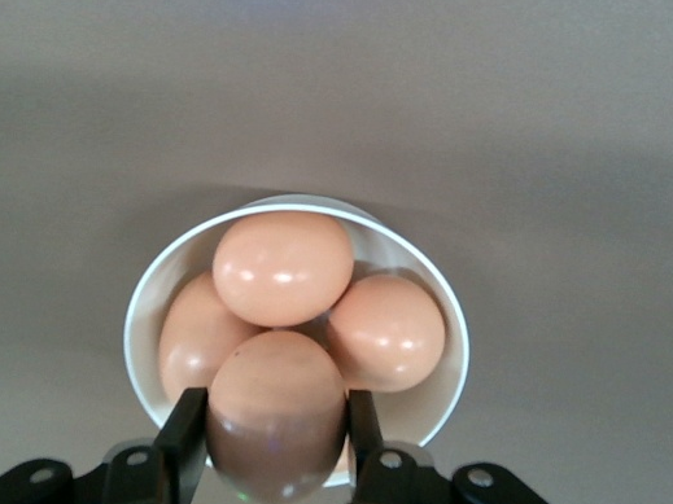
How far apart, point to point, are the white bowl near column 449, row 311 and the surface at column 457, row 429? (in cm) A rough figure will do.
9 centimetres
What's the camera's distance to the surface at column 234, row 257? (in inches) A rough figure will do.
6 inches
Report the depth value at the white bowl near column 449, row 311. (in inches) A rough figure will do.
7 inches
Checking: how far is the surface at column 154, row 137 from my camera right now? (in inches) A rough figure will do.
7 inches
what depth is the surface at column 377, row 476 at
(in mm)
112 millimetres
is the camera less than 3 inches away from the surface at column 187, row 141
no
